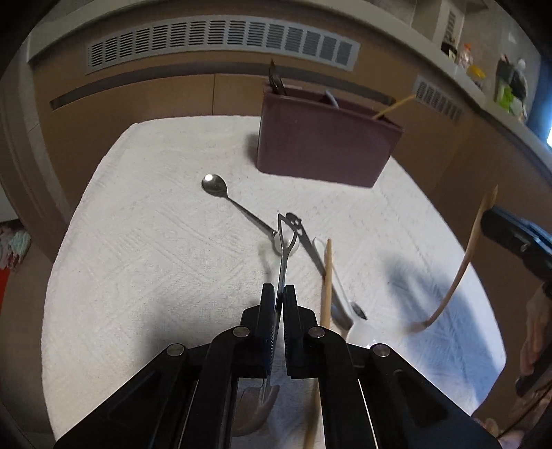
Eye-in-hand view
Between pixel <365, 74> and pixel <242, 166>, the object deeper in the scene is pixel <365, 74>.
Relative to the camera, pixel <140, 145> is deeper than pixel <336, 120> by 6 cm.
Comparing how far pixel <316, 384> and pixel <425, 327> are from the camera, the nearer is pixel <316, 384>.
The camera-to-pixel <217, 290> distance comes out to 16 cm.
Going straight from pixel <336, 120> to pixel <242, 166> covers 13 cm.
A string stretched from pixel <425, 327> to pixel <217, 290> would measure 20 cm.
